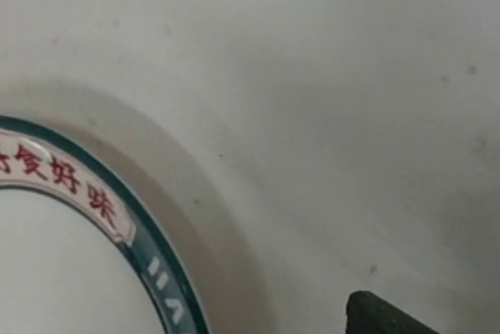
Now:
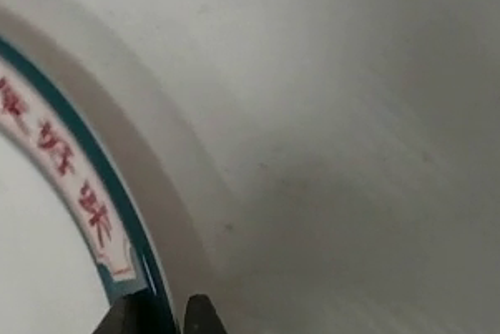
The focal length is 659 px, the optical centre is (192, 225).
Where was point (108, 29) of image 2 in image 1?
[118, 71]
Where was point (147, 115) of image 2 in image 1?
[141, 128]
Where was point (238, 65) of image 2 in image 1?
[201, 88]
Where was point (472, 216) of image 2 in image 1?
[349, 173]
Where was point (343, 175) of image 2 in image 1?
[268, 155]
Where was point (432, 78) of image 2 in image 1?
[319, 85]
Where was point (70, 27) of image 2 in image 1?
[92, 72]
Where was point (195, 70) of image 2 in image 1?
[173, 94]
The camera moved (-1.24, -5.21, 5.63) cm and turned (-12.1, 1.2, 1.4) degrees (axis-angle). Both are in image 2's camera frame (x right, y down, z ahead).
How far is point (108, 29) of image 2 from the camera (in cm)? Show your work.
Match in image 1: (118, 71)
Lens distortion: small
With the camera's turn undone = (118, 71) rotated by (12.1, -1.2, -1.4) degrees = (92, -84)
Shift in y = -84 - 29 = -113 px
Pixels from centre = -84 - 225 = -309 px
Depth = (focal length * move down - pixels from centre * move ahead) / shift = (659 * (-5.21) - (-309) * 5.63) / (-113) = (-3433.39 - (-1739.67)) / (-113) = -1693.72 / (-113) = 15.0 cm
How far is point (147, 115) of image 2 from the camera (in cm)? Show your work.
Match in image 1: (141, 128)
Lens distortion: small
With the camera's turn undone = (141, 128) rotated by (12.1, -1.2, -1.4) degrees = (120, -20)
Shift in y = -20 - 115 = -135 px
Pixels from centre = -20 - 225 = -245 px
Depth = (focal length * move down - pixels from centre * move ahead) / shift = (659 * (-5.21) - (-245) * 5.63) / (-135) = (-3433.39 - (-1379.35)) / (-135) = -2054.04 / (-135) = 15.2 cm
